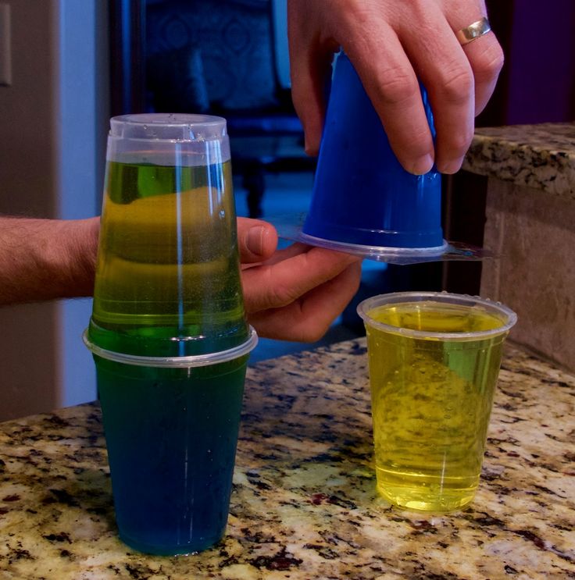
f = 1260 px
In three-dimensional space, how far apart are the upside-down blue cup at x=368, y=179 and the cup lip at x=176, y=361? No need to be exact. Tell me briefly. Just about 183 millimetres.
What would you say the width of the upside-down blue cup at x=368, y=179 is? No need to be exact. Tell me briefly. I'd estimate 75 millimetres.
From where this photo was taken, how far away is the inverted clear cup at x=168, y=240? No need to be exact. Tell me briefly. The depth is 550 millimetres.
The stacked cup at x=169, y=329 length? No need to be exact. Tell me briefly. About 193 millimetres.
